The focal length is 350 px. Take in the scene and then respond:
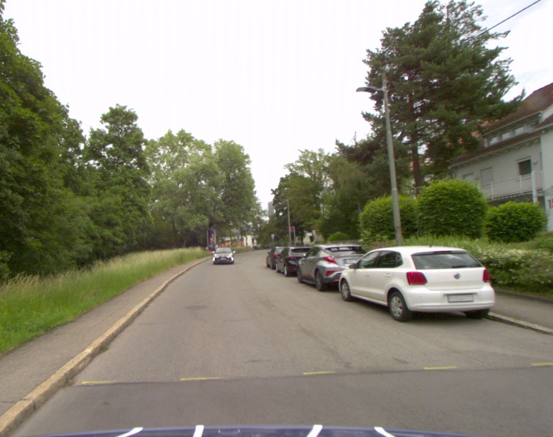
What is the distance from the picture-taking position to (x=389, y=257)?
7.74m

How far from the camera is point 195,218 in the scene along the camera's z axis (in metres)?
45.0

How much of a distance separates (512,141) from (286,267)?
69.5 ft

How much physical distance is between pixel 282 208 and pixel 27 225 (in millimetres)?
72614

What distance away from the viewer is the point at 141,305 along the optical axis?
910 centimetres

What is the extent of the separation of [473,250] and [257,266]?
24.6ft

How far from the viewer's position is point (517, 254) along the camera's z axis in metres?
9.35

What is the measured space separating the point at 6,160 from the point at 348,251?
9.48 metres

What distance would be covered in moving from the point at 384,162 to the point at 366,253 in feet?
64.1

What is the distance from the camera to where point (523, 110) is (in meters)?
26.1

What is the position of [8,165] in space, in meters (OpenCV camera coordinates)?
(-7.57, -1.56, 8.66)

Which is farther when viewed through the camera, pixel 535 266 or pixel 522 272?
pixel 535 266

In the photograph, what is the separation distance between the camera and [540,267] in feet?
26.7

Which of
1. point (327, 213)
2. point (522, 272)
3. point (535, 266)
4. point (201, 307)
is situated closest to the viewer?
point (522, 272)

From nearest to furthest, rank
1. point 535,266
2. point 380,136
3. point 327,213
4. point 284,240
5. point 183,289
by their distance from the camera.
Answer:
point 535,266, point 183,289, point 284,240, point 380,136, point 327,213

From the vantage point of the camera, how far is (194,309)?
9.17m

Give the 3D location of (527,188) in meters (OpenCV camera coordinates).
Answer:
(9.30, -1.00, 16.19)

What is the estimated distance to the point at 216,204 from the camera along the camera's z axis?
5041 cm

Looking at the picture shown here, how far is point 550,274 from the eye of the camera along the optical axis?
7.55 m

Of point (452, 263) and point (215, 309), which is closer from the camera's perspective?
point (452, 263)

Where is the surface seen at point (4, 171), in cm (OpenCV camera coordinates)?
(-755, -137, 845)

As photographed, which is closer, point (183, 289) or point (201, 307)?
point (201, 307)

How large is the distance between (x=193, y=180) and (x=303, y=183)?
1786cm
